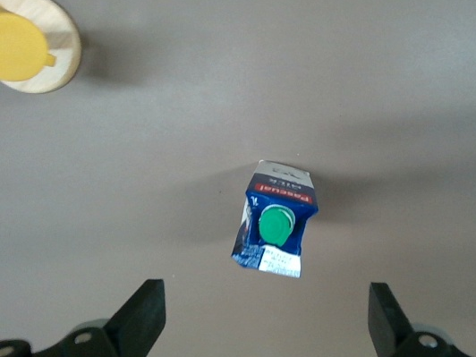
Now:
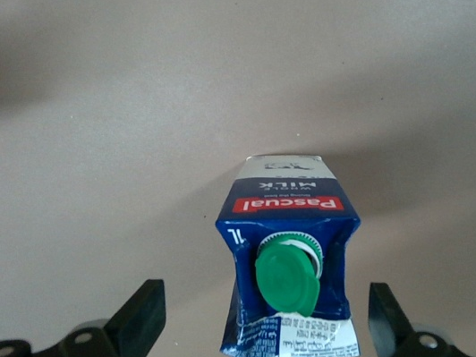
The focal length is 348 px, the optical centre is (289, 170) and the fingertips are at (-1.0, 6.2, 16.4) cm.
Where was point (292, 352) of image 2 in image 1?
[266, 266]
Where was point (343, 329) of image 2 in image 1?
[294, 261]
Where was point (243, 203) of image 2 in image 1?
[260, 186]
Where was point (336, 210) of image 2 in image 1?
[308, 202]
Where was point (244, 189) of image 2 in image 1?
[260, 179]
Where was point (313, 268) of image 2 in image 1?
[289, 227]
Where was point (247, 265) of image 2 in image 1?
[256, 217]
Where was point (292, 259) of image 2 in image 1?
[279, 219]
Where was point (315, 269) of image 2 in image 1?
[289, 228]
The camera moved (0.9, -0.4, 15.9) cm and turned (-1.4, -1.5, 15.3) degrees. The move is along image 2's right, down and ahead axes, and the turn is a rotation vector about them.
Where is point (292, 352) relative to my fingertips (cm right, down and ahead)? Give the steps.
In image 1: (266, 266)
Lens distortion: small
Corrected for the turn = (266, 266) rotated by (1.4, 1.5, -15.3) degrees = (300, 258)
Parallax in y = 258 - 352 = -94 px
Pixels from centre = 258 - 170 = 88 px
Depth = (focal length * move down - pixels from centre * move ahead) / parallax = (348 * (-0.4) - 88 * 15.9) / (-94) = (-139.2 - 1399.2) / (-94) = -1538.4 / (-94) = 16.4 cm
Right of the camera = (x - centre x) * depth / focal length = (292 - 289) * 16.4 / 348 = 0.1 cm
Down from the camera = (y - centre y) * depth / focal length = (352 - 170) * 16.4 / 348 = 8.6 cm
From the fingertips = (right, down, depth) - fingertips = (0.1, 8.6, 16.4) - (-1.0, 6.2, 16.4) = (1.1, 2.4, 0.0) cm
Between the fingers? no
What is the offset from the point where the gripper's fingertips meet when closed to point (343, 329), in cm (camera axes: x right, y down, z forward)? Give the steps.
In image 1: (294, 261)
Lens distortion: small
Corrected for the turn = (294, 261) rotated by (1.4, 1.5, -15.3) degrees = (326, 246)
Parallax in y = 246 - 329 = -83 px
Pixels from centre = 246 - 170 = 76 px
Depth = (focal length * move down - pixels from centre * move ahead) / parallax = (348 * (-0.4) - 76 * 15.9) / (-83) = (-139.2 - 1208.4) / (-83) = -1347.6 / (-83) = 16.2 cm
Right of the camera = (x - centre x) * depth / focal length = (343 - 289) * 16.2 / 348 = 2.5 cm
Down from the camera = (y - centre y) * depth / focal length = (329 - 170) * 16.2 / 348 = 7.4 cm
From the fingertips = (right, down, depth) - fingertips = (2.5, 7.4, 16.2) - (-1.0, 6.2, 16.4) = (3.5, 1.2, -0.2) cm
Between the fingers? maybe
